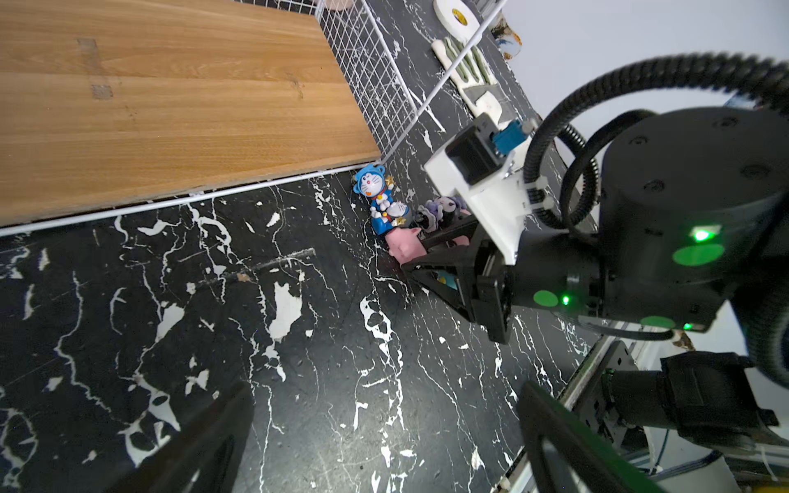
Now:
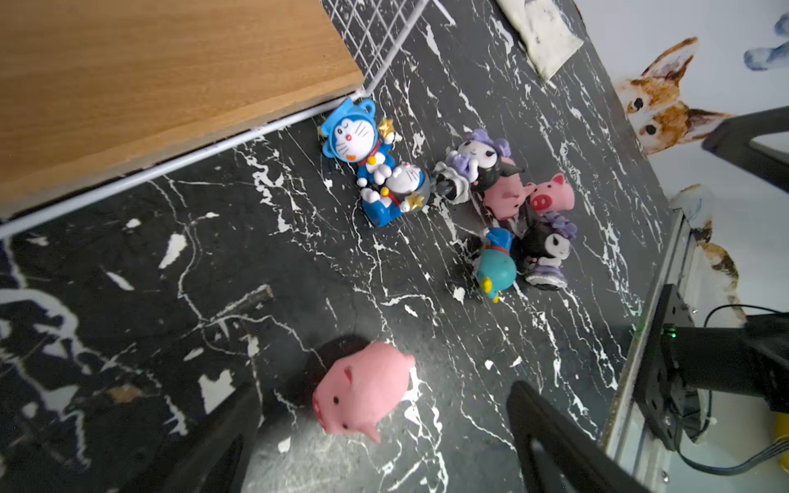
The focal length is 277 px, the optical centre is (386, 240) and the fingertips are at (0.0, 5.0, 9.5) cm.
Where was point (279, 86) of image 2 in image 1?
[336, 152]
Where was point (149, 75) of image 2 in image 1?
[280, 141]
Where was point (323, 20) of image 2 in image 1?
[363, 124]
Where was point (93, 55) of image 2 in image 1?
[261, 130]
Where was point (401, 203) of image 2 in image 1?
[392, 221]
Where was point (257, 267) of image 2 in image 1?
[310, 238]
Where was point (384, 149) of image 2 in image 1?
[387, 192]
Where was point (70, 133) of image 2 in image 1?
[248, 160]
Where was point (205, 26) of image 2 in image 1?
[306, 122]
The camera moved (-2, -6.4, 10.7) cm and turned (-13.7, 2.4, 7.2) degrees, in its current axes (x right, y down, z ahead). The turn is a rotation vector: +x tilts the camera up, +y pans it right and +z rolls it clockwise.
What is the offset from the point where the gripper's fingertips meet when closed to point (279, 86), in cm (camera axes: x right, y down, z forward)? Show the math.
In image 1: (336, 152)
Lens distortion: small, but non-square pixels can throw off triangulation
Depth ≈ 14.7 cm
Right of the camera ≈ -5.7 cm
Down from the camera ≈ -7.7 cm
Offset = (right, down, depth) - fingertips = (-5.7, -7.7, 14.7) - (0.0, 5.0, 9.5) = (-5.7, -12.7, 5.2) cm
Would the fingertips close on that exact spot? no
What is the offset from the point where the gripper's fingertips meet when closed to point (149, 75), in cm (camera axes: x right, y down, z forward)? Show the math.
In image 1: (280, 141)
Lens distortion: small
With the camera's turn undone = (280, 141) rotated by (13.7, -2.4, -7.2) degrees = (235, 73)
Disparity in x = 235 - 149 = 86 px
Pixels from centre = 235 - 386 = -151 px
Depth = (focal length × move right - pixels from centre × move ahead) / disparity = (277 × (-2) - (-151) × 10.7) / 86 = (-554 - (-1615.7)) / 86 = 1061.7 / 86 = 12.3 cm
Right of the camera ≈ -10.5 cm
Down from the camera ≈ -6.9 cm
Offset = (right, down, depth) - fingertips = (-10.5, -6.9, 12.3) - (0.0, 5.0, 9.5) = (-10.5, -11.9, 2.8) cm
Would the fingertips close on that exact spot? no
